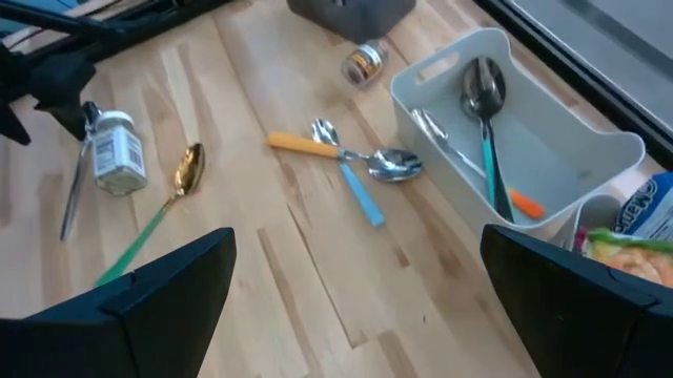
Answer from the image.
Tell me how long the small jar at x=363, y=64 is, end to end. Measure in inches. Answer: Around 2.5 in.
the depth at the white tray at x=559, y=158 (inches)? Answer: Around 14.1 in.
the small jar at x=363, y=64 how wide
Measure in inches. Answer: Around 1.6 in.
